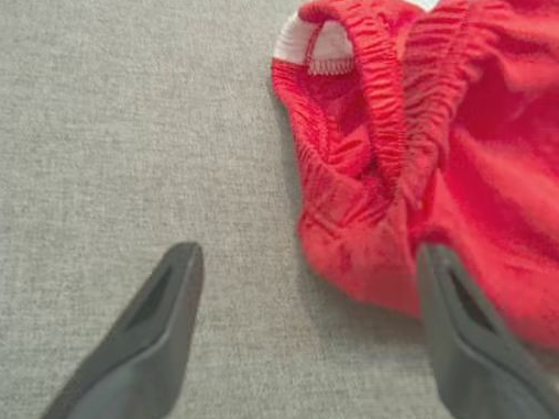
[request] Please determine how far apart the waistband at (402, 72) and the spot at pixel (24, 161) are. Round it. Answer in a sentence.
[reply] In the real scene, the waistband at (402, 72) and the spot at pixel (24, 161) are separated by 5 inches, point to point.
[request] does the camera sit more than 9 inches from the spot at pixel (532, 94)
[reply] nope
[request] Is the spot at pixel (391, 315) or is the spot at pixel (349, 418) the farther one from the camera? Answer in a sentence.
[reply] Checking the spot at pixel (391, 315) against the spot at pixel (349, 418), the farther from the camera turns out to be the spot at pixel (391, 315).
